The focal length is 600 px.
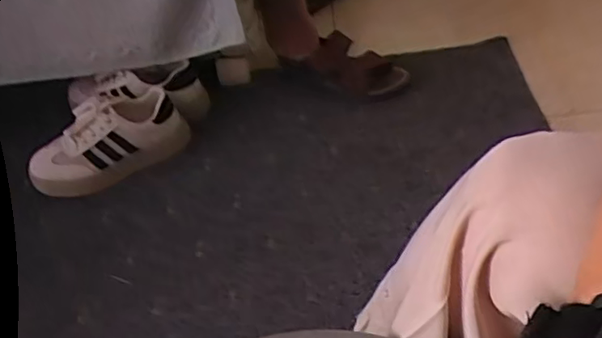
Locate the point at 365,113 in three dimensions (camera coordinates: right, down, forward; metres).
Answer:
(0.109, -0.094, 1.019)

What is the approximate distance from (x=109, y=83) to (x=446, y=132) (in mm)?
575

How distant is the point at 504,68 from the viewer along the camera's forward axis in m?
1.056

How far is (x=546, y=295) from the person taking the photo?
31.4 centimetres

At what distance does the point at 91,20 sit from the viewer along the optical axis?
920 millimetres

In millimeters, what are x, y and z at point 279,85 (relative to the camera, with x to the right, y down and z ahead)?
(-39, -151, 1086)

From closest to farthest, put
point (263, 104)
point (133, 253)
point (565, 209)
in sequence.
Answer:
point (565, 209), point (133, 253), point (263, 104)

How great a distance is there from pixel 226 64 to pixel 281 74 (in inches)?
3.97

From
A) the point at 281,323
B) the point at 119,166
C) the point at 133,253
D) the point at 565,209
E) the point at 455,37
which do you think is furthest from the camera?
the point at 455,37

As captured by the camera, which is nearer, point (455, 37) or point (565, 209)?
point (565, 209)

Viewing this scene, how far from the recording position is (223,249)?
2.847 feet

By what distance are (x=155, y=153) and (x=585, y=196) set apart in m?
0.781

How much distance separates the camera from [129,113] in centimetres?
98.8

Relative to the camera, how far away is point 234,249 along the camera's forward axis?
86.5 centimetres

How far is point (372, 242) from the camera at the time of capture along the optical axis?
829 mm

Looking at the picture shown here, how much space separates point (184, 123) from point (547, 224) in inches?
30.02

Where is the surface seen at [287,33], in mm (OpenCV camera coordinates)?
(-24, -241, 1070)

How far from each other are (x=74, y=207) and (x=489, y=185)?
76.8 centimetres

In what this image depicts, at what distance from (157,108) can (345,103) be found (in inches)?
12.37

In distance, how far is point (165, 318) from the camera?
0.782 meters

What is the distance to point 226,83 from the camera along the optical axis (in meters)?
1.091

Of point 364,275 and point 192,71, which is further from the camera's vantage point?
point 192,71
